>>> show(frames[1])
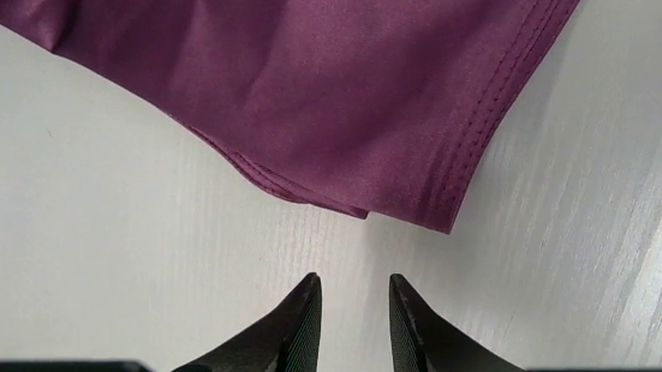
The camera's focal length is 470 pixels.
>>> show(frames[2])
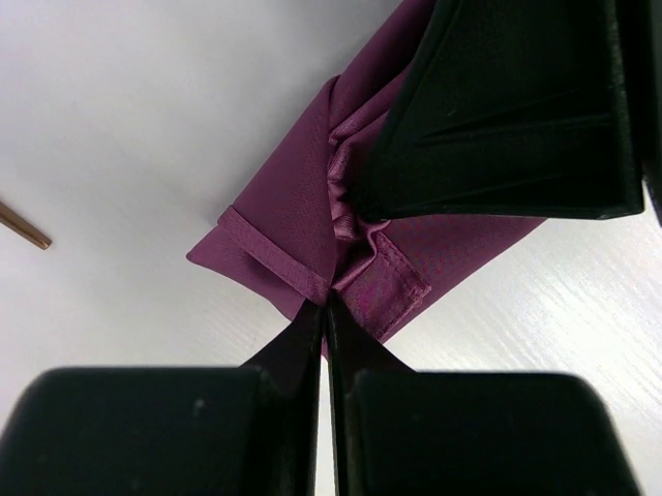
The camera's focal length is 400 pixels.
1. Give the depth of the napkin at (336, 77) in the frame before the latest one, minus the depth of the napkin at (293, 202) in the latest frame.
4.5 cm
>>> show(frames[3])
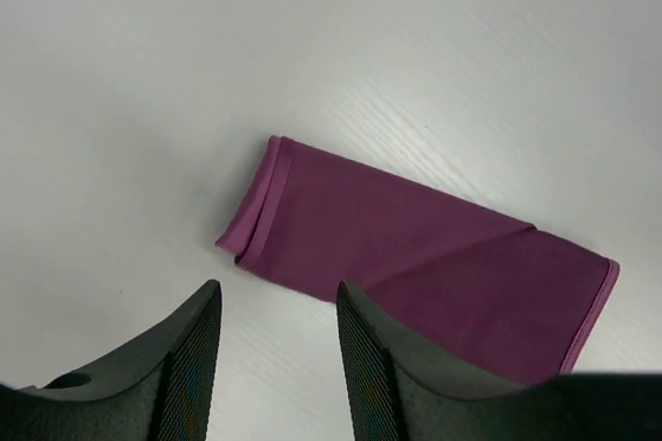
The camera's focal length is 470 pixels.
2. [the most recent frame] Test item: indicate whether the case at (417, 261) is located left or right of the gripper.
right
